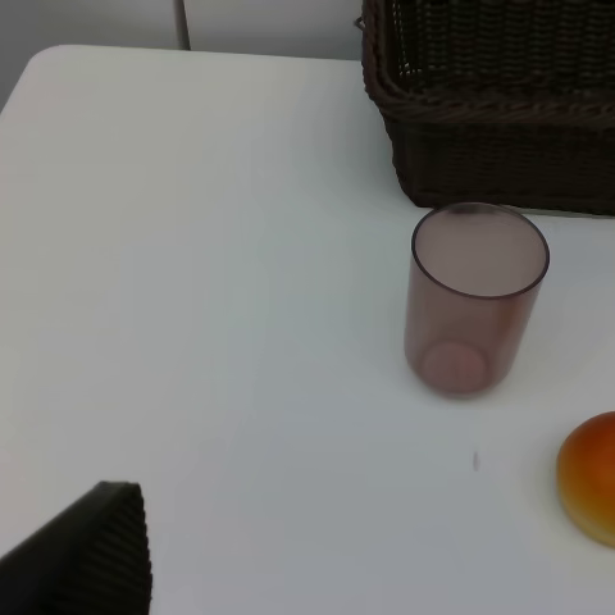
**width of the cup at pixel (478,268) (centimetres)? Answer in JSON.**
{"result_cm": 6.3}

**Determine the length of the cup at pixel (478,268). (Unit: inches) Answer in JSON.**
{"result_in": 4.3}

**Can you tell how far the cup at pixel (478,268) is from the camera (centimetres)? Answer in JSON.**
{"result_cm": 44.0}

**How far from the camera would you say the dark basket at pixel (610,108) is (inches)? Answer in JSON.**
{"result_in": 18.5}

